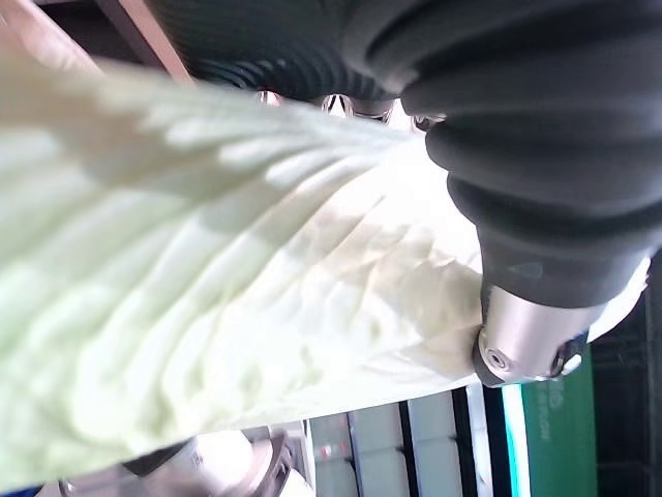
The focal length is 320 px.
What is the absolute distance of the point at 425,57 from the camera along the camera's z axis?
5.0 centimetres

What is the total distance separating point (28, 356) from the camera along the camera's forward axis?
0.231 ft

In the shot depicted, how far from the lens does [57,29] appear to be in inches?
4.04

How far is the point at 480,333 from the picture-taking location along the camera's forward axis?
0.098 meters

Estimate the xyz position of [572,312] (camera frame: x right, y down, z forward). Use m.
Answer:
(0.053, 0.010, 0.073)

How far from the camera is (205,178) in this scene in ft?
0.272

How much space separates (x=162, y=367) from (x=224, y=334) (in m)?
0.016

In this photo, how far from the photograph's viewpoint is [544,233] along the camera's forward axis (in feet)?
0.198

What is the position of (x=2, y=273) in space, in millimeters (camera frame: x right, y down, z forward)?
(-68, 1, 66)

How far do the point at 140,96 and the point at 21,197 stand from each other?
0.034m

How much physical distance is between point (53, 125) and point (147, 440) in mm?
77

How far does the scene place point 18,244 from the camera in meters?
0.066

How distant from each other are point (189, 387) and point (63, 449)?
31 mm

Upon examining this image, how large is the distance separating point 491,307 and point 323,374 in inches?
1.95

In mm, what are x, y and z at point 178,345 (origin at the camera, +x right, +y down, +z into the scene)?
(-40, 19, 81)

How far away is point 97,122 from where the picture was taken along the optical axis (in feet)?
0.246

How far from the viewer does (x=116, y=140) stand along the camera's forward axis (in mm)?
77

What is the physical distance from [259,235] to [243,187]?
1.3 cm
